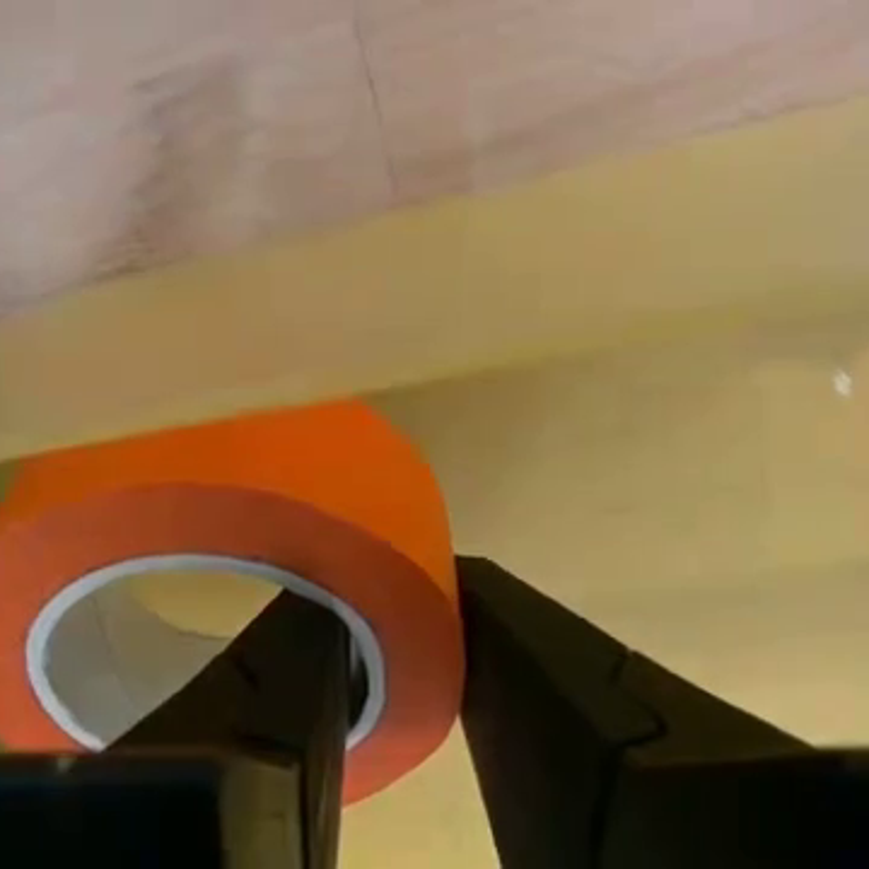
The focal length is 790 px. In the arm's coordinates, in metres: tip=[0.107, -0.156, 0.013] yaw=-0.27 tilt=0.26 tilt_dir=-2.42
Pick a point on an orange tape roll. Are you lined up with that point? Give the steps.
Orange tape roll: pixel (283, 496)
Spot straight below the gripper: (392, 579)
Gap right in the picture ≈ -0.011 m
Gap up in the picture ≈ 0.027 m
Picture right, in the arm's axes = (cos(yaw), sin(yaw)) = (cos(-0.27), sin(-0.27)) = (0.964, -0.267)
Picture up, in the arm's axes = (-sin(yaw), cos(yaw)) = (0.267, 0.964)
Move = gap right * picture right + gap up * picture up = -0.011 * (0.964, -0.267) + 0.027 * (0.267, 0.964) = (-0.003, 0.029) m
New position = tip + move = (0.107, -0.156) + (-0.003, 0.029) = (0.104, -0.127) m
Distance to move = sqrt((-0.003)^2 + 0.029^2) = 0.029 m
Lined up (within 0.02 m)? 0.029 >= 0.02, so no
